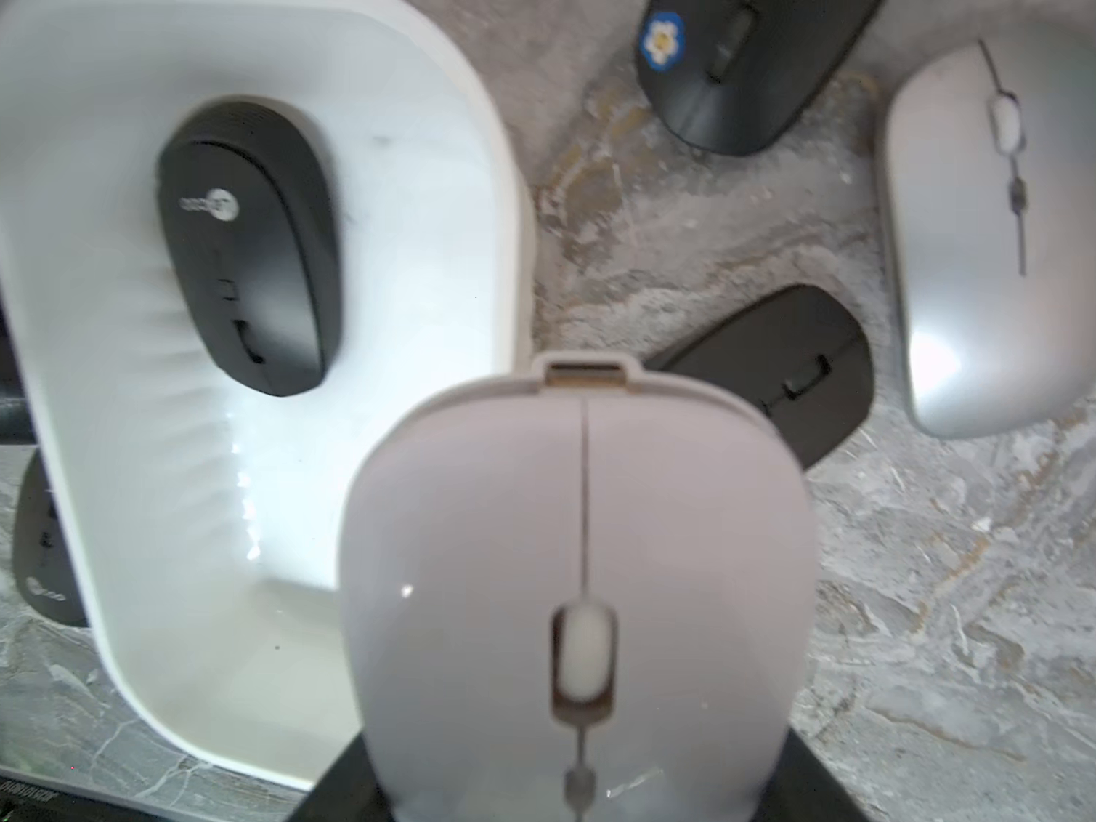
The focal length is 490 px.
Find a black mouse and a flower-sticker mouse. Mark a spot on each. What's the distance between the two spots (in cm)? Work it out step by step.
Black mouse: at (245, 192), depth: about 16.2 cm
Flower-sticker mouse: at (661, 43), depth: about 14.4 cm
Offset across the image: about 13.9 cm
Depth offset = 16.2 - 14.4 = 1.8 cm
Distance = sqrt(offset across the image^2 + depth offset^2) = sqrt(13.9^2 + 1.8^2) = 14.0 cm
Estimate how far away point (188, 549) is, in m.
0.20
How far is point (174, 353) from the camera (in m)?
0.19
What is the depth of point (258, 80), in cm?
16.2
